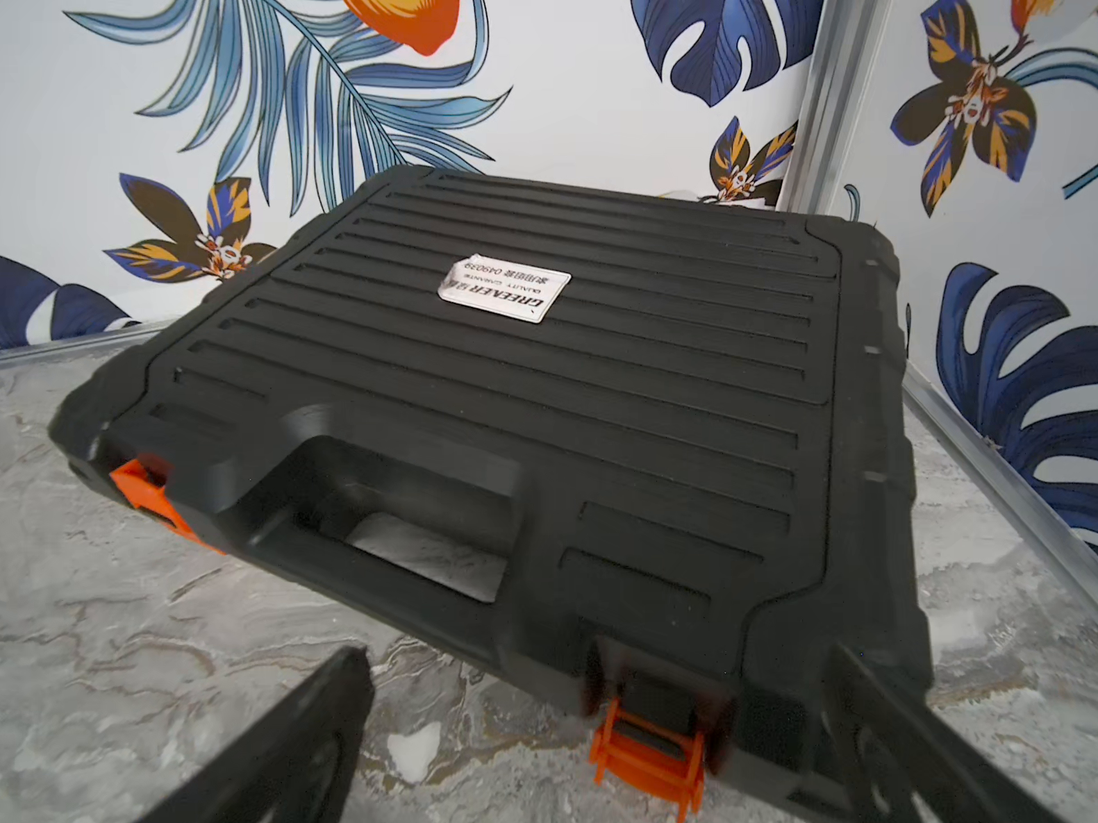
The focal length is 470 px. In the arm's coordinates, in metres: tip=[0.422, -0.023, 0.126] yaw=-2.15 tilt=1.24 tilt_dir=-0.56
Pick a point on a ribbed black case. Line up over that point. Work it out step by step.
Ribbed black case: at (530, 403)
Going straight down, the gripper lands at: (612, 755)
Error right in the picture ≈ -0.033 m
Error up in the picture ≈ 0.109 m
Picture right, in the arm's axes = (cos(yaw), sin(yaw)) = (cos(-2.15), sin(-2.15)) = (-0.547, -0.837)
Picture up, in the arm's axes = (-sin(yaw), cos(yaw)) = (0.837, -0.547)
Move = error right * picture right + error up * picture up = -0.033 * (-0.547, -0.837) + 0.109 * (0.837, -0.547) = (0.109, -0.032) m
Goal = tip + move = (0.422, -0.023) + (0.109, -0.032) = (0.531, -0.055) m
Distance to move = sqrt(0.109^2 + (-0.032)^2) = 0.114 m
Lined up to begin with (within 0.02 m)? 0.114 >= 0.02, so no
